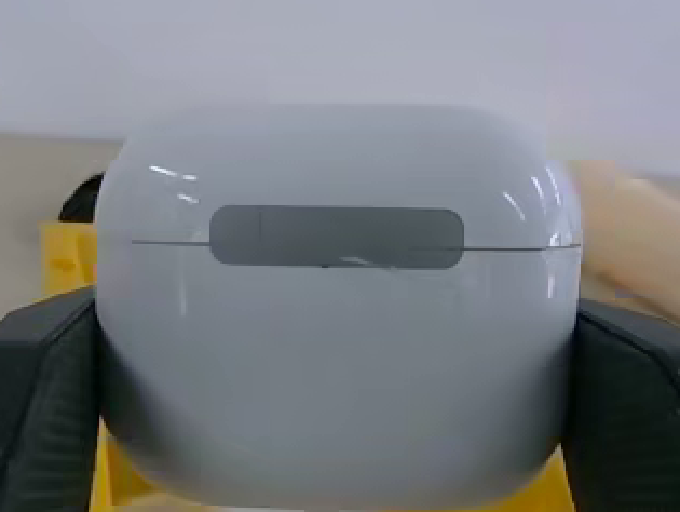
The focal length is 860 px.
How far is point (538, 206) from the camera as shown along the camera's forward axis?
0.282ft

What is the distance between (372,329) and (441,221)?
0.01 metres

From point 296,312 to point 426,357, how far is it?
0.046ft

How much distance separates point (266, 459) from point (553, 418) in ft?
0.10

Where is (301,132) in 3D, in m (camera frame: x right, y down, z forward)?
(-0.004, -0.012, 0.086)

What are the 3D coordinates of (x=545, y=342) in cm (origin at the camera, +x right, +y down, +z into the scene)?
(2.1, 0.9, 8.9)

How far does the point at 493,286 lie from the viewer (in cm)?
8.7

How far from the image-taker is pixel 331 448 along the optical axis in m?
0.09

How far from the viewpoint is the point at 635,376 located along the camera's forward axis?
0.08 m

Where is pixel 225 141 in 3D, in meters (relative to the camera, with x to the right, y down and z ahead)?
(-0.012, -0.012, 0.086)

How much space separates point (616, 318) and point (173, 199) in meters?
0.05

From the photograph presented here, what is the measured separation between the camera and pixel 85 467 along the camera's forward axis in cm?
8.3

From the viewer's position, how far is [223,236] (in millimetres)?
86

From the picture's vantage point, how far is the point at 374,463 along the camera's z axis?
0.293 feet

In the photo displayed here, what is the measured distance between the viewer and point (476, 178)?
0.280 ft

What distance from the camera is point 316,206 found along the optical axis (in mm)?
86

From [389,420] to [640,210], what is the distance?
47.9 cm

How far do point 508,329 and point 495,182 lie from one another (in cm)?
1.5
